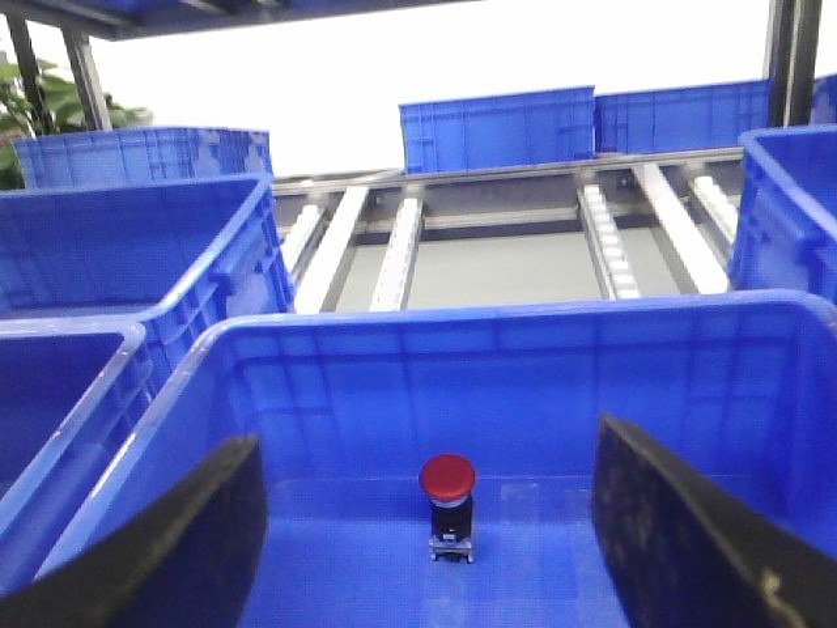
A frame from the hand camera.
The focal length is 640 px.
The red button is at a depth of 17 in.
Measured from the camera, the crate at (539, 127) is 51 in away.
